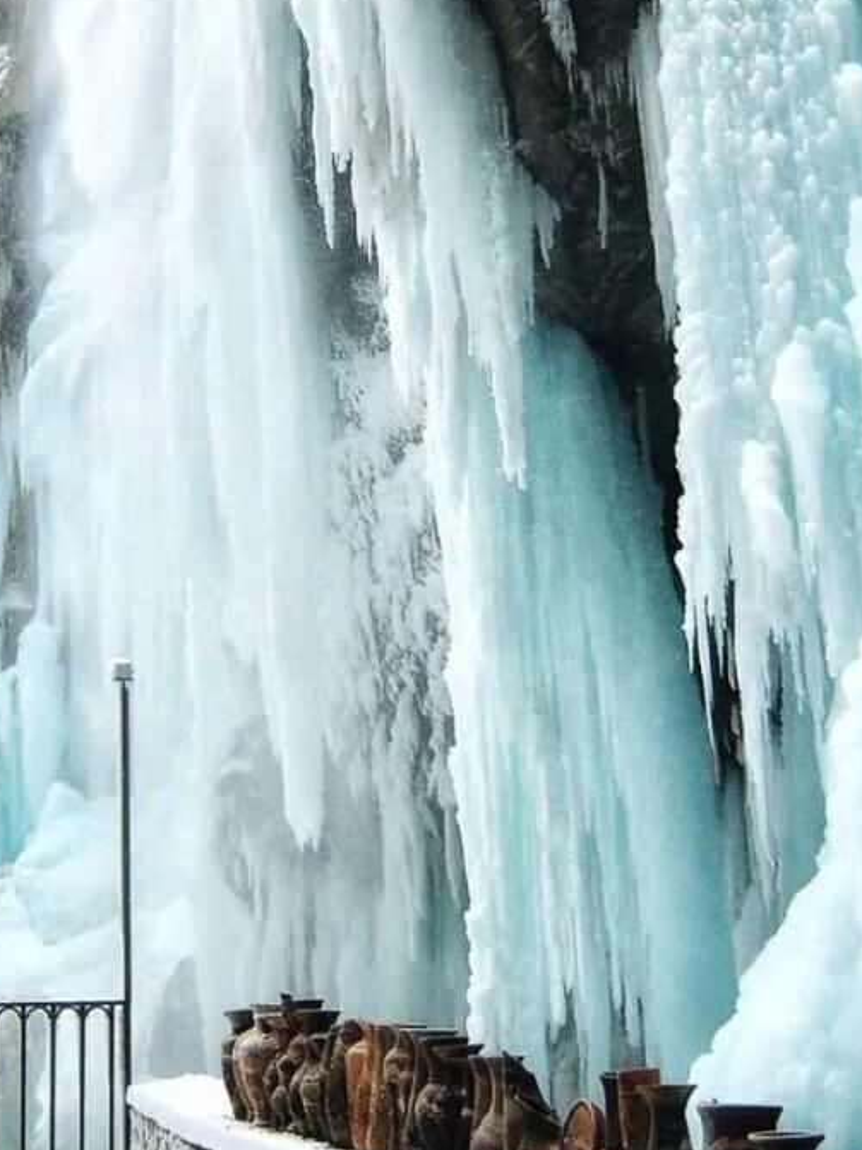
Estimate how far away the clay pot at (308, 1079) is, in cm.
553.5
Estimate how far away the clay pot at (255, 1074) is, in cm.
639.8
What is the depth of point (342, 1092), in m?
5.293
